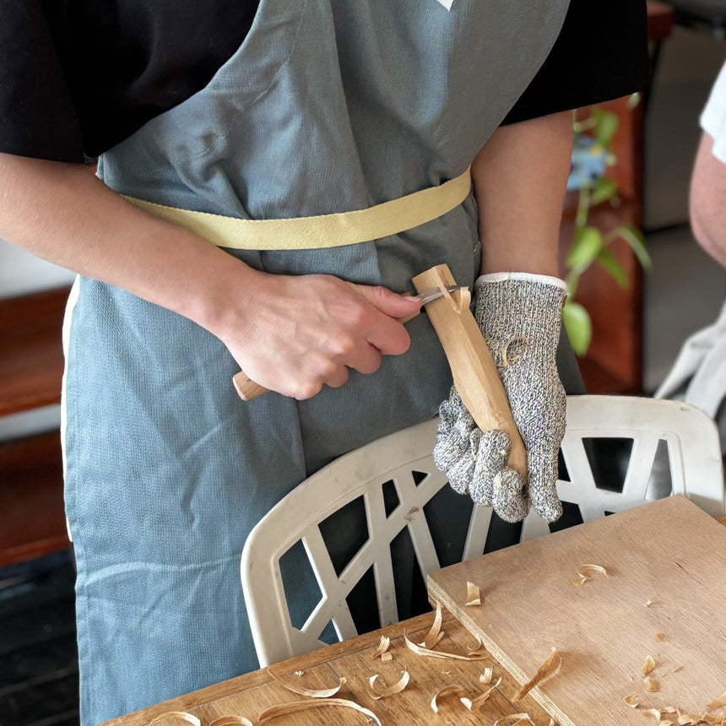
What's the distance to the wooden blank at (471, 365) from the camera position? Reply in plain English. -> Roughly 117.5cm from the viewpoint.
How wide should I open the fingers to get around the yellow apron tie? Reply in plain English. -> Probably around 2.4cm.
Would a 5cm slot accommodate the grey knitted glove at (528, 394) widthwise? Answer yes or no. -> No.
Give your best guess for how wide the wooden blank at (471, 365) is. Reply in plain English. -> Just about 3.5cm.
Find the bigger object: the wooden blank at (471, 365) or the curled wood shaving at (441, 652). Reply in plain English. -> That's the wooden blank.
